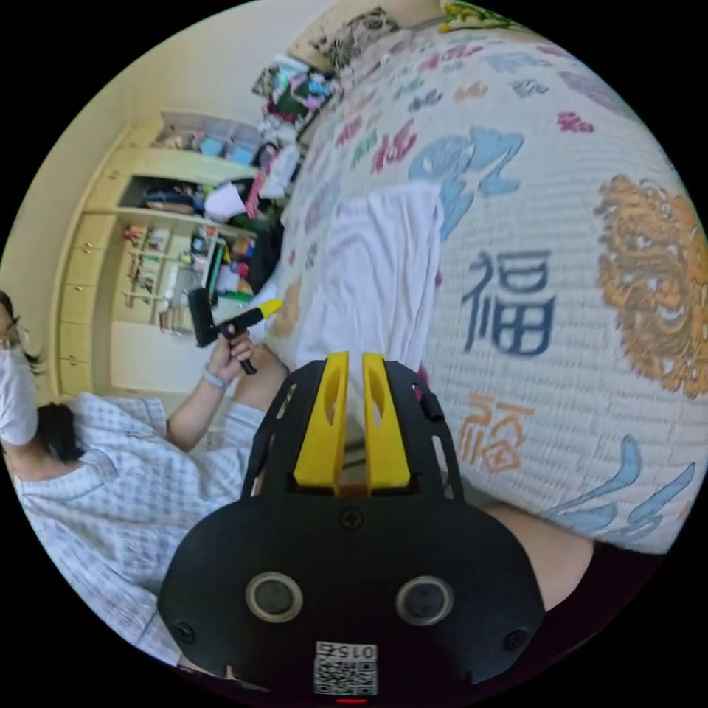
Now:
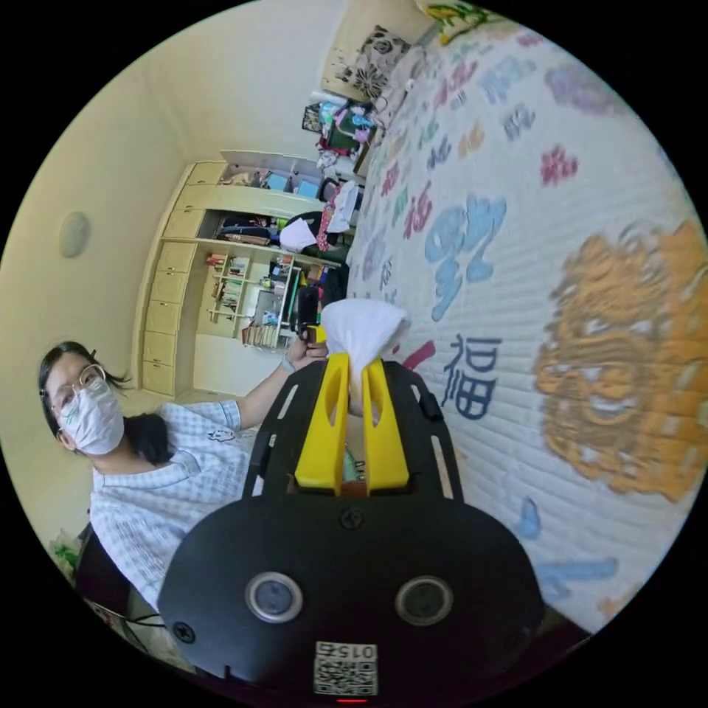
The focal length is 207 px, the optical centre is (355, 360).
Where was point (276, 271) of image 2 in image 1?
[197, 245]
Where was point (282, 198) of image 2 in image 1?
[212, 164]
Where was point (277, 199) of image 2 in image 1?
[207, 165]
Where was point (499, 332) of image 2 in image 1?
[544, 244]
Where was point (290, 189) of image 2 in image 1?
[222, 155]
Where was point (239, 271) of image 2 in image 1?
[157, 246]
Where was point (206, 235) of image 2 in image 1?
[127, 205]
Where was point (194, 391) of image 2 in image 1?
[111, 388]
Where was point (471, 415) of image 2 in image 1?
[525, 352]
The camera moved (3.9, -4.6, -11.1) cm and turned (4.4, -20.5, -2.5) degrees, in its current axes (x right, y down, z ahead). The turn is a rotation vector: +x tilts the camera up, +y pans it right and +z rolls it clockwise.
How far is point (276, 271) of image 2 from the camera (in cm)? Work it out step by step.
In image 1: (197, 245)
Lens distortion: too large to triangulate
Depth by eye: about 239.8 cm
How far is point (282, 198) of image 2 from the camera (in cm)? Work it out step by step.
In image 1: (212, 164)
Lens distortion: too large to triangulate
Depth by eye: about 194.8 cm
